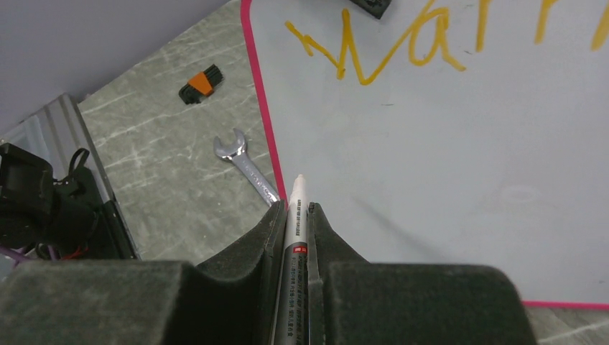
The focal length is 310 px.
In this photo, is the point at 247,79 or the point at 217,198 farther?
the point at 247,79

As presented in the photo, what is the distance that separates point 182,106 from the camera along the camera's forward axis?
1.627 ft

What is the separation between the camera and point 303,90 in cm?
20.9

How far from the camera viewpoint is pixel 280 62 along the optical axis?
0.663 ft

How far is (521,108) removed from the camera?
191 mm

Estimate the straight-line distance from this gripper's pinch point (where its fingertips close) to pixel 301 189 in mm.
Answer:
10

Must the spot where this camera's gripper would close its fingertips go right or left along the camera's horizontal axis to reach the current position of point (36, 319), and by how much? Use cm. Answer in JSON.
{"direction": "left", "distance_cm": 2.1}

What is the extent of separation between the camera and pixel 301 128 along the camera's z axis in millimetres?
221

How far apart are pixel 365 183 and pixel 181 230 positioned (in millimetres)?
273

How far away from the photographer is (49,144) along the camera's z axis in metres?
0.518

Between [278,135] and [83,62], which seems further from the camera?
[83,62]

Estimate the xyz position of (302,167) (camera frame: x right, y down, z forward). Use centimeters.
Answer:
(-0.6, -0.2, 23.7)

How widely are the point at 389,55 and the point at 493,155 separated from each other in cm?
9.8

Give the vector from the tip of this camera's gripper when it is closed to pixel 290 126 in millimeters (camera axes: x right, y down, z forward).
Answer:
(-8, -51, 72)

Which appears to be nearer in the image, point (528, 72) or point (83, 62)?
point (528, 72)

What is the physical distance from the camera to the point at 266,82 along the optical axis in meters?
0.210

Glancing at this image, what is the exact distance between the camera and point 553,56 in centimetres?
17.8

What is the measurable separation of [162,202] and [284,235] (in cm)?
36.0

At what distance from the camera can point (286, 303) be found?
0.088m

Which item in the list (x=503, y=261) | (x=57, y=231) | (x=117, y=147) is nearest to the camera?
(x=503, y=261)

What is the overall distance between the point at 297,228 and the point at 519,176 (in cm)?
18.7

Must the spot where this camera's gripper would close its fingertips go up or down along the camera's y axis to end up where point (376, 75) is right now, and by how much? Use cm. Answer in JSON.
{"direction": "up", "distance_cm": 7.9}

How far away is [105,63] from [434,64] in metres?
0.608

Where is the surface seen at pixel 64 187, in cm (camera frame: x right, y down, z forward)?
(-35.9, 2.5, 45.2)

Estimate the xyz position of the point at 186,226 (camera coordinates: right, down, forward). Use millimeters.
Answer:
(-159, 71, 400)

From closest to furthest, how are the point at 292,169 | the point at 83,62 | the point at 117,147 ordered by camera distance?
the point at 292,169, the point at 117,147, the point at 83,62

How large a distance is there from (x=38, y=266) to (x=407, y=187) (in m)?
0.222
